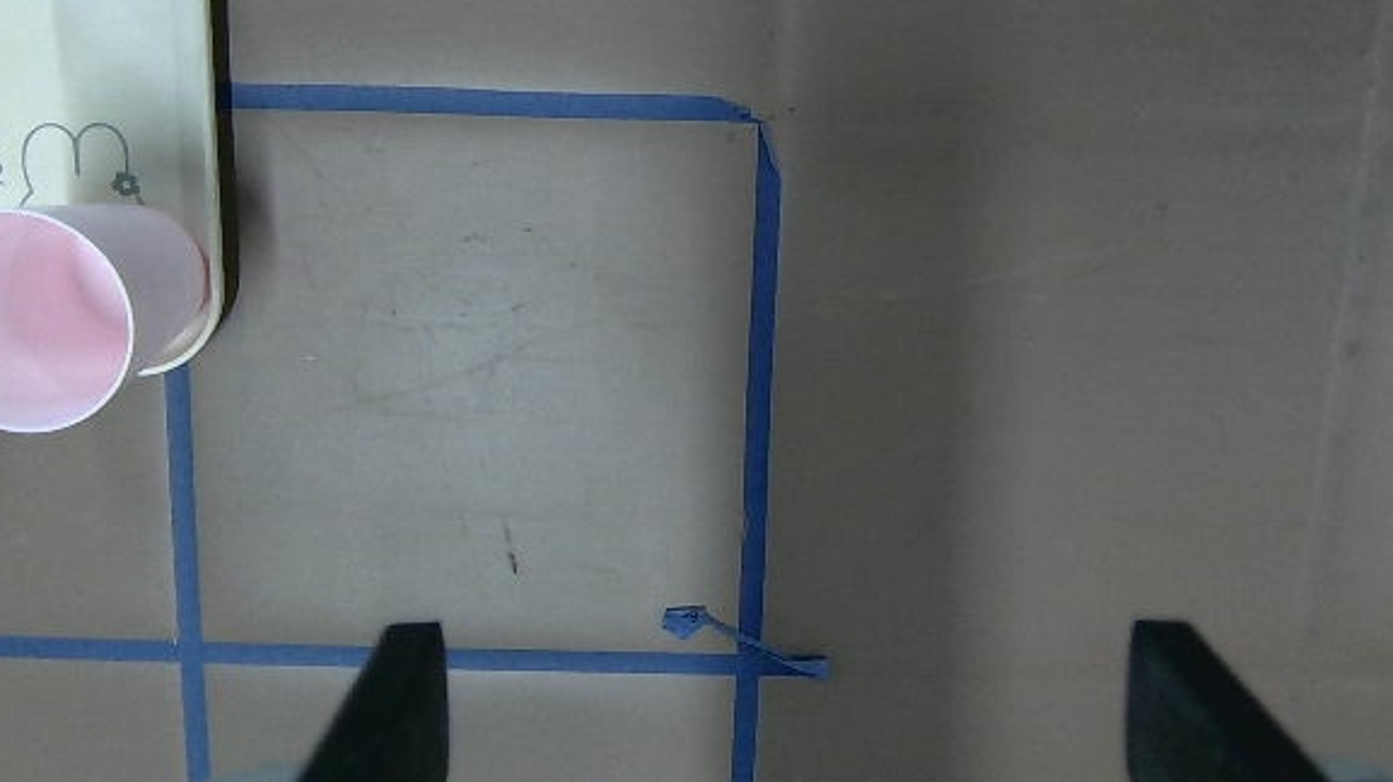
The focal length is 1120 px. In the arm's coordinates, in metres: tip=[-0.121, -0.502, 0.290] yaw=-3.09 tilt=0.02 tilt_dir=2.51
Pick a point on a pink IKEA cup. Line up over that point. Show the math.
Pink IKEA cup: at (68, 298)
Where the gripper would land: (734, 289)
Offset right in the picture ≈ -0.264 m
Offset up in the picture ≈ 0.005 m
Picture right, in the arm's axes = (cos(yaw), sin(yaw)) = (cos(-3.09), sin(-3.09)) = (-0.999, -0.052)
Picture up, in the arm's axes = (-sin(yaw), cos(yaw)) = (0.052, -0.999)
Move = offset right × picture right + offset up × picture up = -0.264 × (-0.999, -0.052) + 0.005 × (0.052, -0.999) = (0.264, 0.009) m
New position = tip + move = (-0.121, -0.502) + (0.264, 0.009) = (0.143, -0.493) m
Length of the move = √(0.264² + 0.009²) = 0.264 m
Lined up before moving (within 0.02 m)? 0.264 ≥ 0.02, so no
